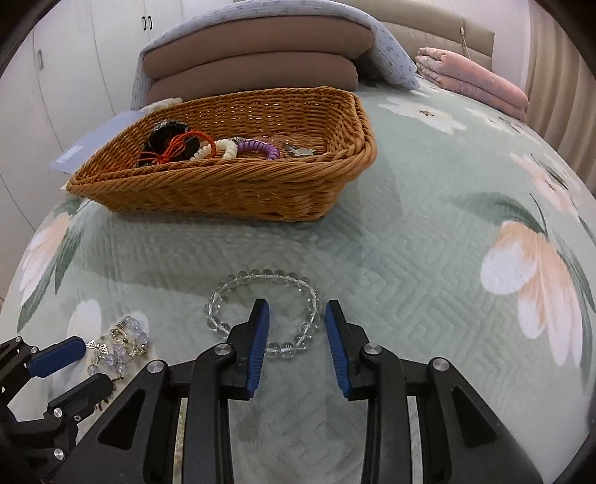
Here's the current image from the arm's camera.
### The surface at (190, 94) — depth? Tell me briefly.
The camera is 45.8 cm from the surface at (190, 94).

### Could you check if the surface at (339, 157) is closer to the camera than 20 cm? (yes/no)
Yes

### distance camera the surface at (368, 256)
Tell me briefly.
About 14.3 cm.

